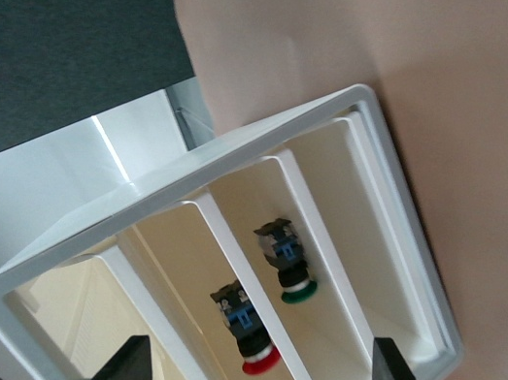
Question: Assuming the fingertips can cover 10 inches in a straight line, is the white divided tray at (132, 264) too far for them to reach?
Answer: Nope.

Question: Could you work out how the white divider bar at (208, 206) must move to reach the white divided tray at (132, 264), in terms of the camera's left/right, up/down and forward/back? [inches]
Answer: 2 inches left, then 1 inch down, then 1 inch back.

